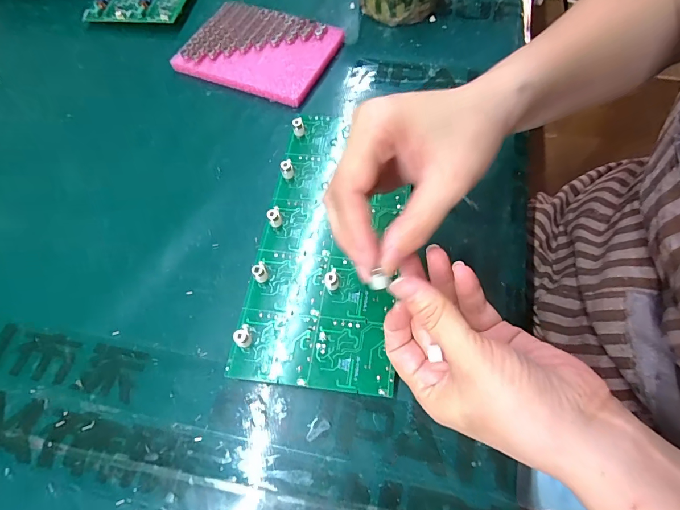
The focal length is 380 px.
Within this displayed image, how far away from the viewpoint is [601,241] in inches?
12.79

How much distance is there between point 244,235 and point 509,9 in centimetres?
35.9

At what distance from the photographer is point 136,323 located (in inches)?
11.12

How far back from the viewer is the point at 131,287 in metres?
0.30

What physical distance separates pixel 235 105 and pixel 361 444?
31.9cm

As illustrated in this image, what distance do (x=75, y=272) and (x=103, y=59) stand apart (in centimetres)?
24.2

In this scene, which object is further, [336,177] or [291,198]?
[291,198]

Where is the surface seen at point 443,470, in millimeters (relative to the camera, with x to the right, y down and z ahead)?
(61, 127, 220)

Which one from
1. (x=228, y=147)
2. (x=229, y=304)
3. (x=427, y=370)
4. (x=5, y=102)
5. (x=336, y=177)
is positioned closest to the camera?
(x=336, y=177)

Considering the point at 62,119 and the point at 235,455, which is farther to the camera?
the point at 62,119

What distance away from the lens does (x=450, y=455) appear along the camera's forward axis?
0.22 m

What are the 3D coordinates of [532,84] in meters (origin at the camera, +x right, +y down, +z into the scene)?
(0.109, -0.096, 0.207)

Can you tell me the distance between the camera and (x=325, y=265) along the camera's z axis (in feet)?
0.91

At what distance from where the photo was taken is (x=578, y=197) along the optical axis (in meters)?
0.41

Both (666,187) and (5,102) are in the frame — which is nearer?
(666,187)

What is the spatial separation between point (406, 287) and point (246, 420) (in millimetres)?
142

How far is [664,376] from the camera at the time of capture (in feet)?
0.81

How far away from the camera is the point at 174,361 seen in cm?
26.8

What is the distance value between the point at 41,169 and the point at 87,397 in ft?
0.70

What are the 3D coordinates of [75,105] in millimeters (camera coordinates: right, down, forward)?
(-252, -144, 388)

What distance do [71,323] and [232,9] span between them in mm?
333

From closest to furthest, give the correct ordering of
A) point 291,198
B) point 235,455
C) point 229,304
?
point 235,455, point 229,304, point 291,198

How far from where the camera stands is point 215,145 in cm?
35.8
